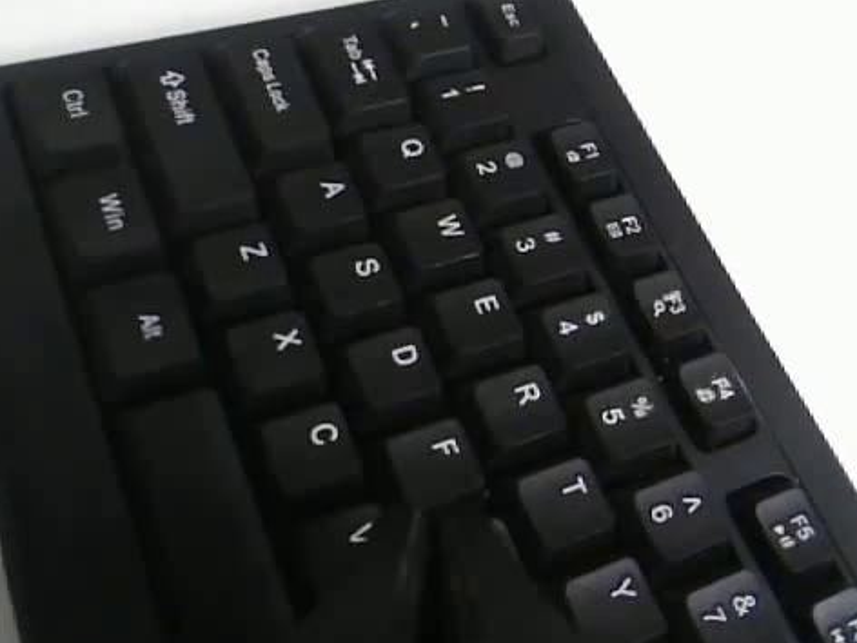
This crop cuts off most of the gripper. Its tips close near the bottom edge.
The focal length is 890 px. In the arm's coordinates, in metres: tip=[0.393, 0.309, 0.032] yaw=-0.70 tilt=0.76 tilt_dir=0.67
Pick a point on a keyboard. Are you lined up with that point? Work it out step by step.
Keyboard: pixel (295, 240)
Where the gripper would land if lowered vertically: (398, 633)
Gap right in the picture: about -0.020 m
Gap up in the picture: about 0.071 m
Picture right, in the arm's axes = (cos(yaw), sin(yaw)) = (cos(-0.70), sin(-0.70)) = (0.765, -0.644)
Picture up, in the arm's axes = (-sin(yaw), cos(yaw)) = (0.644, 0.765)
Move = gap right * picture right + gap up * picture up = -0.020 * (0.765, -0.644) + 0.071 * (0.644, 0.765) = (0.030, 0.067) m
Target = tip + move = (0.393, 0.309) + (0.030, 0.067) = (0.423, 0.376) m
Length of the move = sqrt(0.030^2 + 0.067^2) = 0.073 m
Lined up (within 0.02 m)? 0.073 >= 0.02, so no
